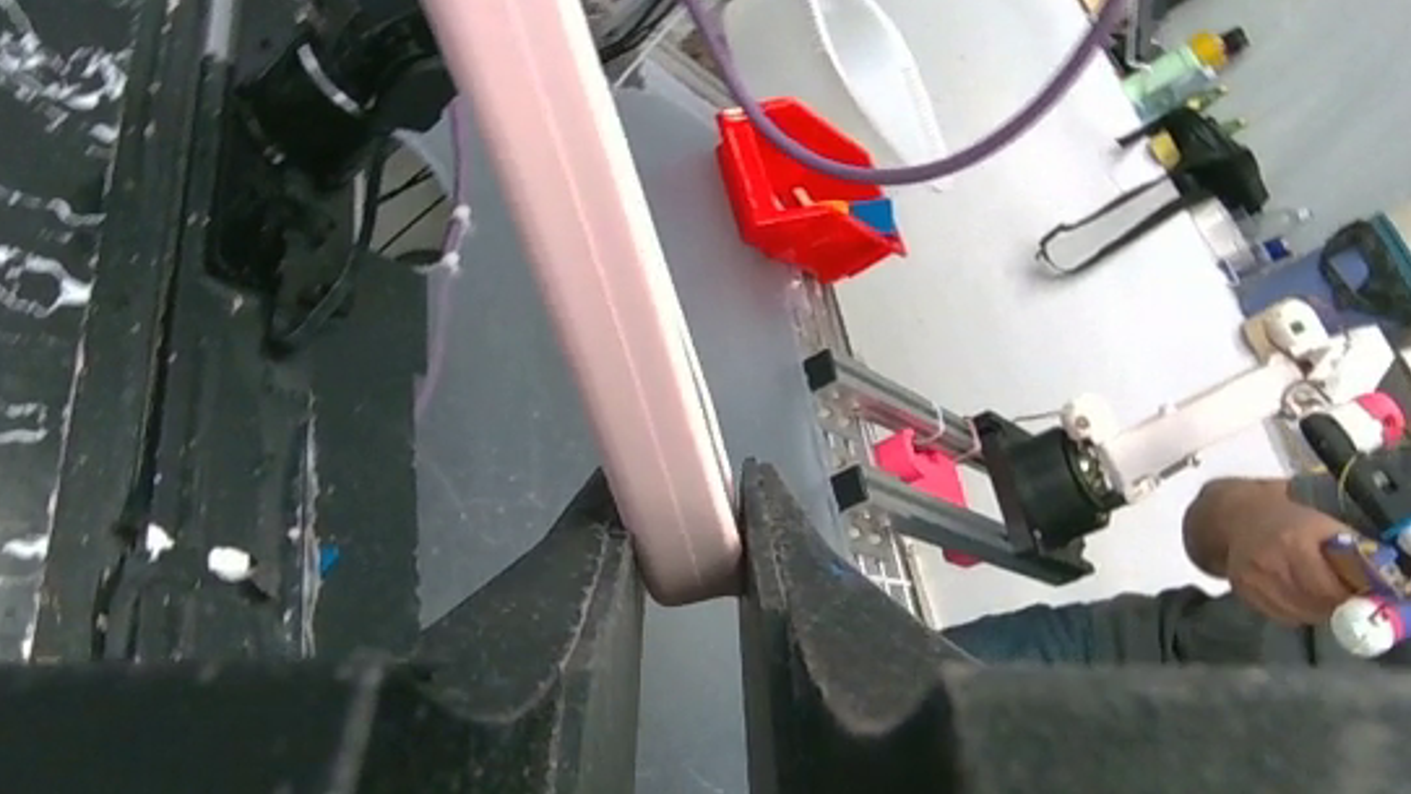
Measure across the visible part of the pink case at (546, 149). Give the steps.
Real size ≈ 1.3 cm
Opposite edges: (494, 168), (620, 125)
Apparent size = sqrt((620 - 494)^2 + (168 - 125)^2) = 133 px
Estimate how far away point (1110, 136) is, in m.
2.380
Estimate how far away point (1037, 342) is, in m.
2.340
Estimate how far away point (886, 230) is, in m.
0.920
